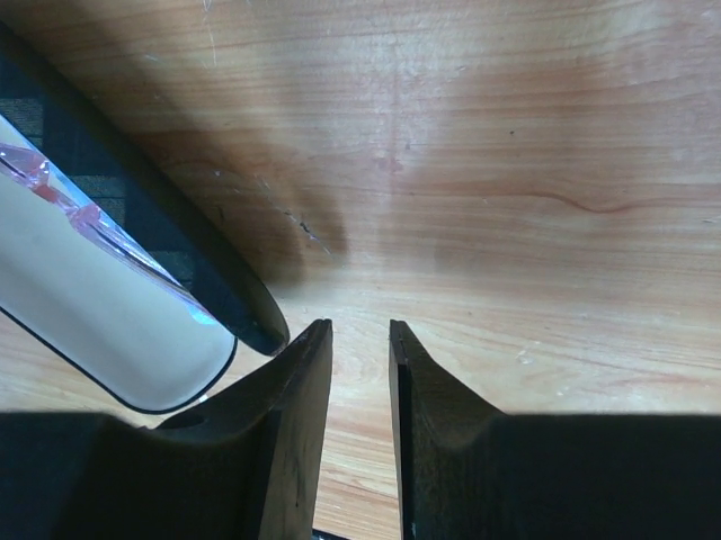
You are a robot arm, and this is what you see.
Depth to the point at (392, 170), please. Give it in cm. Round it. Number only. 15
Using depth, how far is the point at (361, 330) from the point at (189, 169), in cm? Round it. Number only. 9
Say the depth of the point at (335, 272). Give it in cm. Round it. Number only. 18
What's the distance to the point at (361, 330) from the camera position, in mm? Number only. 192
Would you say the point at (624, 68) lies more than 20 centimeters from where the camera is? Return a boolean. false
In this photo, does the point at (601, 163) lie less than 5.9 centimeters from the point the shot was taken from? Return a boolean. false
